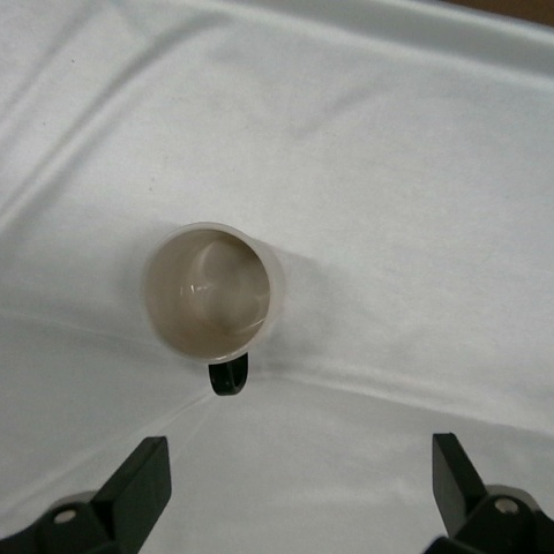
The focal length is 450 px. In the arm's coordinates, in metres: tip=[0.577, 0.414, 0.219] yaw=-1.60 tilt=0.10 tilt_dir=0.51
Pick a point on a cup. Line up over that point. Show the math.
Cup: pixel (215, 282)
Where the gripper would land: (330, 341)
Gap right in the picture ≈ -0.098 m
Gap up in the picture ≈ 0.051 m
Picture right, in the arm's axes = (cos(yaw), sin(yaw)) = (cos(-1.60), sin(-1.60)) = (-0.029, -1.000)
Picture up, in the arm's axes = (-sin(yaw), cos(yaw)) = (1.000, -0.029)
Move = gap right × picture right + gap up × picture up = -0.098 × (-0.029, -1.000) + 0.051 × (1.000, -0.029) = (0.054, 0.097) m
Goal = tip + move = (0.577, 0.414) + (0.054, 0.097) = (0.631, 0.511) m
Length of the move = √(0.054² + 0.097²) = 0.111 m
Lined up to begin with (within 0.02 m)? 0.111 ≥ 0.02, so no
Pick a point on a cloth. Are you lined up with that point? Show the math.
Cloth: pixel (465, 181)
Where the gripper would land: (330, 341)
Gap right in the picture ≈ 0.114 m
Gap up in the picture ≈ 0.133 m
Picture right, in the arm's axes = (cos(yaw), sin(yaw)) = (cos(-1.60), sin(-1.60)) = (-0.029, -1.000)
Picture up, in the arm's axes = (-sin(yaw), cos(yaw)) = (1.000, -0.029)
Move = gap right × picture right + gap up × picture up = 0.114 × (-0.029, -1.000) + 0.133 × (1.000, -0.029) = (0.130, -0.118) m
Goal = tip + move = (0.577, 0.414) + (0.130, -0.118) = (0.707, 0.296) m
Length of the move = √(0.130² + (-0.118)²) = 0.176 m
Lined up (within 0.02 m)? 0.176 ≥ 0.02, so no
